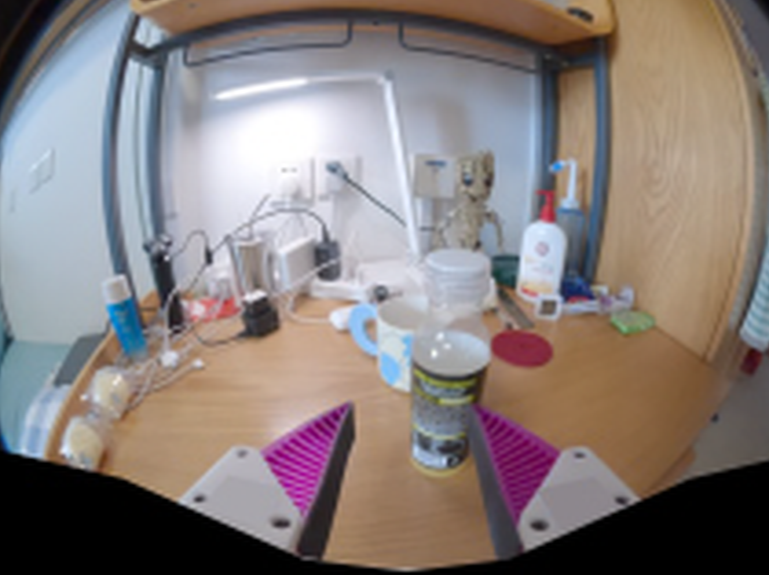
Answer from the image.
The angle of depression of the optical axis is 24 degrees.
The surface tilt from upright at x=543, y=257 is 1 degree.
